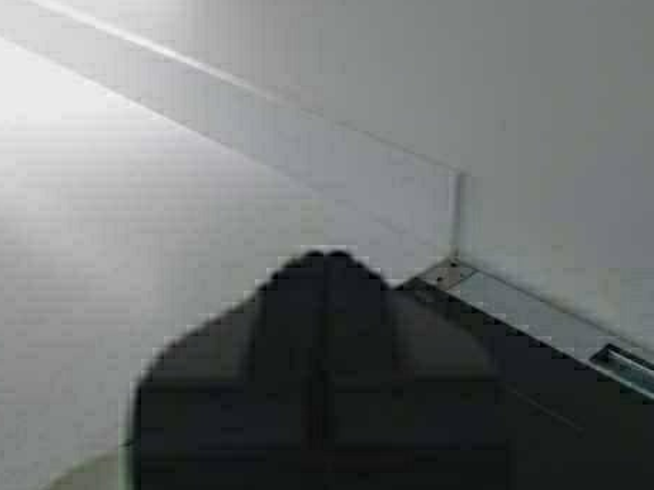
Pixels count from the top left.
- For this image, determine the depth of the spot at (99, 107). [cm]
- 132.4 centimeters
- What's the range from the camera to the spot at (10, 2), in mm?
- 1521 millimeters
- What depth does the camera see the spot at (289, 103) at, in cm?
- 109.6 centimeters
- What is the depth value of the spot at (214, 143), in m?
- 1.223 meters
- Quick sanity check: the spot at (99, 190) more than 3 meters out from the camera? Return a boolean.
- False
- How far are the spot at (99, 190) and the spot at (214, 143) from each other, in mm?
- 181 millimeters
